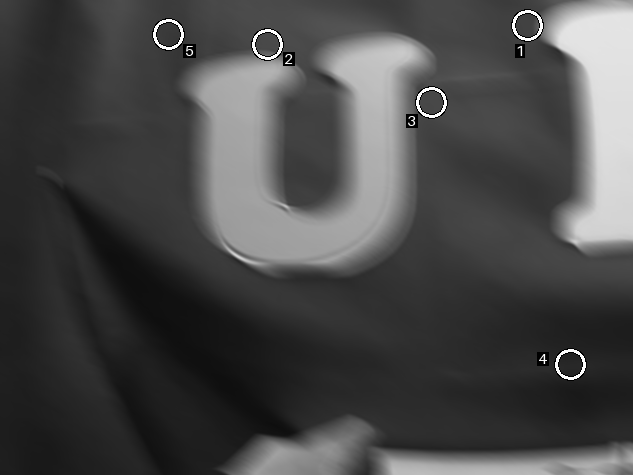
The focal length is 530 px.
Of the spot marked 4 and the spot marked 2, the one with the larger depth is the spot marked 2.
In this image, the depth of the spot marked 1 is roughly 50.2 centimeters.
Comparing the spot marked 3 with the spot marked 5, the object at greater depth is the spot marked 5.
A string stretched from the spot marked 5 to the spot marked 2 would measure 17.4 centimeters.
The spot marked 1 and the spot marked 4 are 45.1 centimeters apart.
